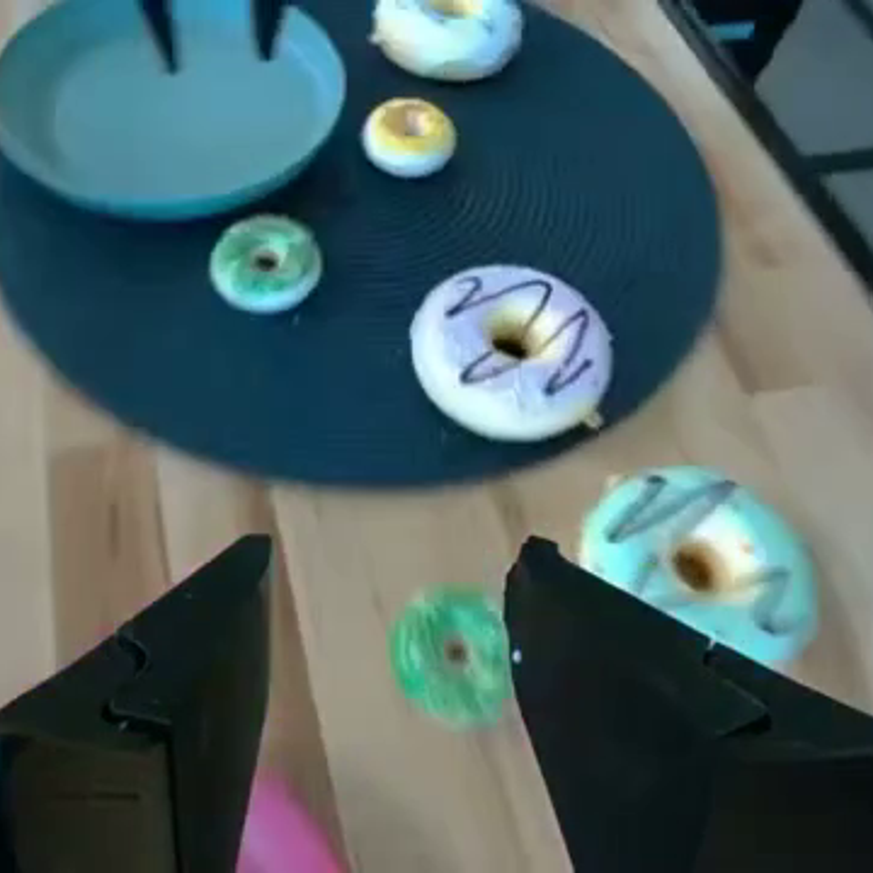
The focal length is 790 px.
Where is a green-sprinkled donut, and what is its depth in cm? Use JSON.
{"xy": [265, 258], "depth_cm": 37.3}
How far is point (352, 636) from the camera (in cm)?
29.7
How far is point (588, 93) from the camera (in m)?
0.47
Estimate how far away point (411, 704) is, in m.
0.28
